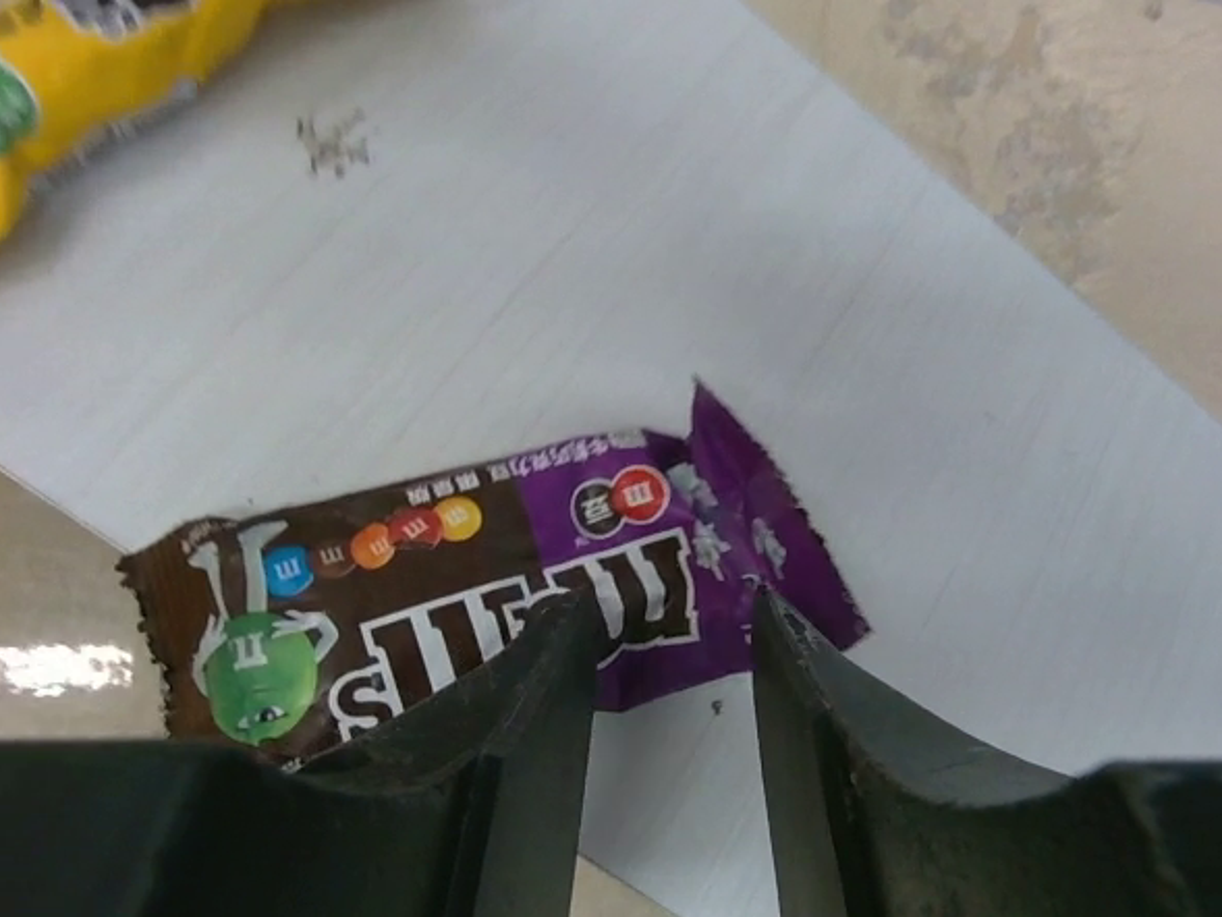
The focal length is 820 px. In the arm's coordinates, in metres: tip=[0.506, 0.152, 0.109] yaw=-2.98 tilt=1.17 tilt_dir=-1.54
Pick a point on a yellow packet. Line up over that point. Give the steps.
Yellow packet: pixel (88, 67)
Going straight down, the gripper lands at: (658, 614)
Error right in the image ~ -0.106 m
Error up in the image ~ 0.087 m
Image right, in the arm's axes = (cos(yaw), sin(yaw)) = (cos(-2.98), sin(-2.98)) = (-0.987, -0.161)
Image up, in the arm's axes = (-sin(yaw), cos(yaw)) = (0.161, -0.987)
Move = error right * image right + error up * image up = -0.106 * (-0.987, -0.161) + 0.087 * (0.161, -0.987) = (0.119, -0.069) m
Goal = tip + move = (0.506, 0.152) + (0.119, -0.069) = (0.625, 0.083) m
Length of the move = sqrt(0.119**2 + (-0.069)**2) = 0.138 m
Lined up before the move (within 0.02 m)? 0.138 >= 0.02, so no
